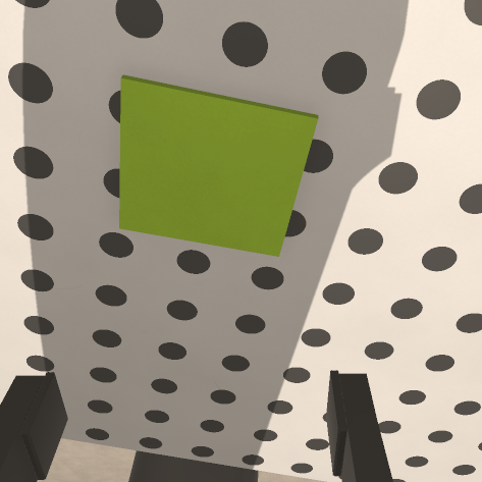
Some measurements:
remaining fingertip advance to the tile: 2.9 inches.
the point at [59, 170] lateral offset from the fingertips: 2.1 inches to the left.
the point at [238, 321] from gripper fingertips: 4.1 inches.
